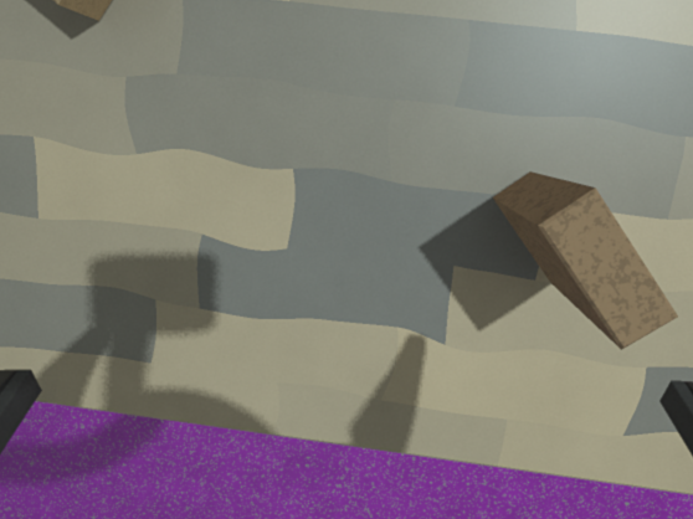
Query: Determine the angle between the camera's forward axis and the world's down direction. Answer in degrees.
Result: 14
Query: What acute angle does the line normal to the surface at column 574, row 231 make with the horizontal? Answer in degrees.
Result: 90
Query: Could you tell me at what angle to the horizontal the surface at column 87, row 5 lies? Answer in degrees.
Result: 90
